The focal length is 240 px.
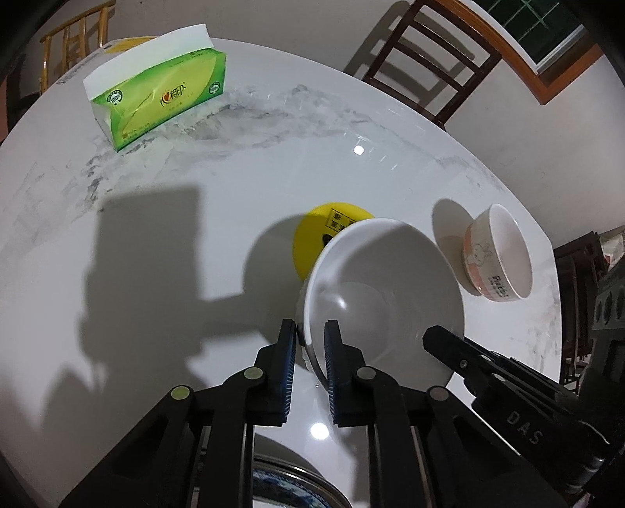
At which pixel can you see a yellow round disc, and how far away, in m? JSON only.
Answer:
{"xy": [316, 231], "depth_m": 0.191}

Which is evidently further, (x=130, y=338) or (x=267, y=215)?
(x=267, y=215)

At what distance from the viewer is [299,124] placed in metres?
0.23

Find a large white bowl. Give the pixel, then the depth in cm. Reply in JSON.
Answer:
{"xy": [391, 289], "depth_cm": 17.1}

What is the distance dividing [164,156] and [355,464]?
304mm

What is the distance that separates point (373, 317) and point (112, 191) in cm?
23.8

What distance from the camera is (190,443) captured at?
50mm

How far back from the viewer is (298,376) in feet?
0.50

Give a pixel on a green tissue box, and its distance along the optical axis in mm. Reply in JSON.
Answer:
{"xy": [156, 102], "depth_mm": 141}

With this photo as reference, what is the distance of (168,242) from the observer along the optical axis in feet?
0.49

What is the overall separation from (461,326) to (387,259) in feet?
0.23

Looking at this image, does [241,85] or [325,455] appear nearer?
[325,455]

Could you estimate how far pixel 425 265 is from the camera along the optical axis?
0.502ft

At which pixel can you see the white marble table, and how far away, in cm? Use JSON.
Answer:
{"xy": [195, 195], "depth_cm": 16.7}

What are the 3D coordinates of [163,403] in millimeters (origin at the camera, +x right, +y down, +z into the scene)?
(-47, 44, 57)

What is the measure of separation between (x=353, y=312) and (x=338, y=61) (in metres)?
0.95

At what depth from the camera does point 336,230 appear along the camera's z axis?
0.20m

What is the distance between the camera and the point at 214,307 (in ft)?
0.49

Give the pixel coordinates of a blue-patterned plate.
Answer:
(289,485)

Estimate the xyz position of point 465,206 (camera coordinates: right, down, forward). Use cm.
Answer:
(22.0, -8.4, 28.4)

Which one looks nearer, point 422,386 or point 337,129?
point 422,386

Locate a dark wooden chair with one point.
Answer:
(426, 63)

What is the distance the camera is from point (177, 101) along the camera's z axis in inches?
6.41
